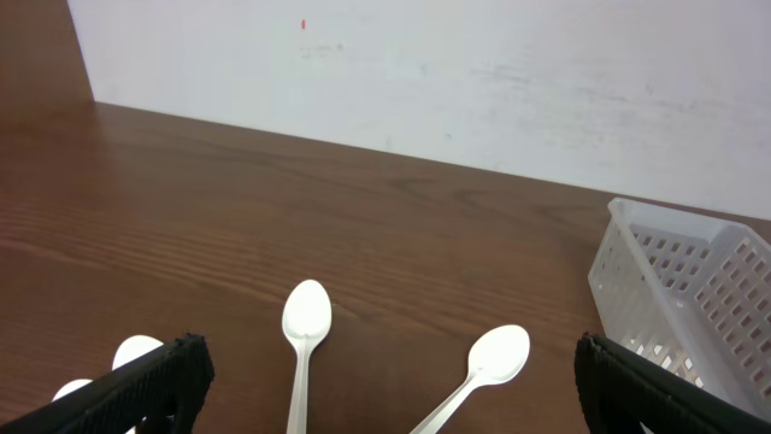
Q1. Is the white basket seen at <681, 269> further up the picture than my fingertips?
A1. yes

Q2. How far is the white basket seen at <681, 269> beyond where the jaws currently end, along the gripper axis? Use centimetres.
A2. approx. 25.2 centimetres

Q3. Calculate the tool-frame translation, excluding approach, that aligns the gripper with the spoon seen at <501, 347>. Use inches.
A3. right: 3.5 inches / down: 6.0 inches

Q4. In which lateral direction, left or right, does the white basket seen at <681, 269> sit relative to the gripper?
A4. right

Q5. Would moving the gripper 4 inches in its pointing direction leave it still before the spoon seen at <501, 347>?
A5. yes

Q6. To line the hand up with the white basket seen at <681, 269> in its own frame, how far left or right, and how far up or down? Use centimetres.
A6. right: 29.0 centimetres / down: 14.3 centimetres

